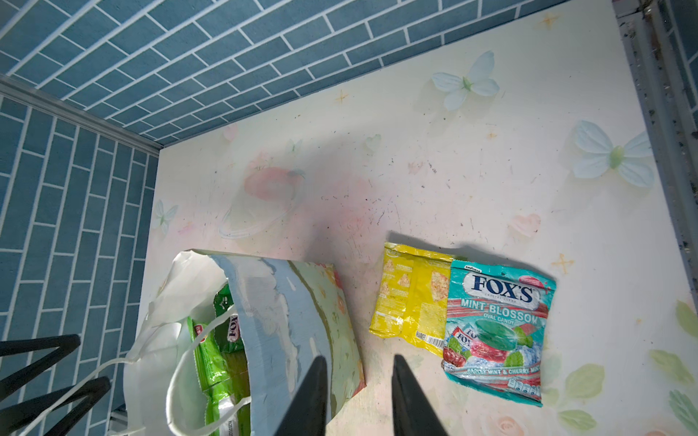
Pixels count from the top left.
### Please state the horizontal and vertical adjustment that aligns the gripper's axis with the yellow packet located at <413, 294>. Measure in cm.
It's 9.2cm right and 17.0cm down in the gripper's frame.

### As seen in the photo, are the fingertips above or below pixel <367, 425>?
In the photo, the fingertips are above pixel <367, 425>.

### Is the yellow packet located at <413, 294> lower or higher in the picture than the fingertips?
In the picture, the yellow packet located at <413, 294> appears higher than the fingertips.

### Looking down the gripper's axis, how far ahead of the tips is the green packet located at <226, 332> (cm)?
16.4cm along the approach axis.

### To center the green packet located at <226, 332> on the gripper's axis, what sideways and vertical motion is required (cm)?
To center the green packet located at <226, 332> on the tool axis, the gripper moves 16.6cm left and 17.0cm down.

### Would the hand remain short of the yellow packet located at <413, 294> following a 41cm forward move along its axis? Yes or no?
no

